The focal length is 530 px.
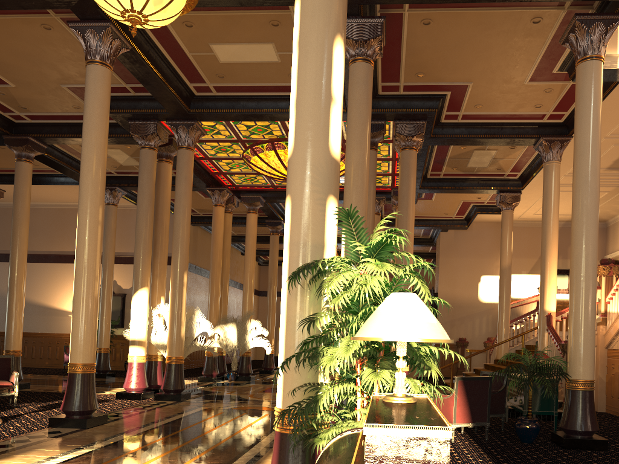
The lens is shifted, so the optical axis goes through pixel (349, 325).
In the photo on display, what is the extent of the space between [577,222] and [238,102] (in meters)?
7.07

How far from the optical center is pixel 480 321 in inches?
835

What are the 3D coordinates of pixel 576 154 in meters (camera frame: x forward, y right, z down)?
(7.33, 3.12, -2.39)

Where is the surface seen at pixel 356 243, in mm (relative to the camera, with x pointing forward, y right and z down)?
(2996, 25, -470)

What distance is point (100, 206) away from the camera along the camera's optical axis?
779cm

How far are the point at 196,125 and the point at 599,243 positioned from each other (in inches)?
644

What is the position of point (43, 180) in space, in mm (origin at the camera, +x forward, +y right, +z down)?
(16170, -9511, -4453)

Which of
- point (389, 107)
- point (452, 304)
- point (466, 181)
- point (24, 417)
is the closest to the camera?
point (24, 417)

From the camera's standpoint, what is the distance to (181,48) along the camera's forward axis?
884cm

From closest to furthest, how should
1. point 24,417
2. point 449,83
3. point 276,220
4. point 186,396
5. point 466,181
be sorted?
point 24,417 < point 449,83 < point 186,396 < point 466,181 < point 276,220

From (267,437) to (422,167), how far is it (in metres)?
8.98

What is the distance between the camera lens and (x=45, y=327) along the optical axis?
20014 millimetres

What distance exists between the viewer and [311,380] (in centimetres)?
329

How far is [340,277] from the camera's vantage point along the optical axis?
280cm

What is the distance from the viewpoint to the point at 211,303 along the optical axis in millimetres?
15906

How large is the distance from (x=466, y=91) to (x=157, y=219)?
719 centimetres

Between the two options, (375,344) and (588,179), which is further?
(588,179)

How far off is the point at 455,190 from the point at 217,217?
7.17 meters

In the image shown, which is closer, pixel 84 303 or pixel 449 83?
pixel 84 303

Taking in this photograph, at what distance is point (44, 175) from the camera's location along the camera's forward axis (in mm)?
16079

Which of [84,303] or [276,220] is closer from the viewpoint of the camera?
[84,303]

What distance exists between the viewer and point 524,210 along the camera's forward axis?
1928cm

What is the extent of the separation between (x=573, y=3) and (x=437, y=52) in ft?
7.09
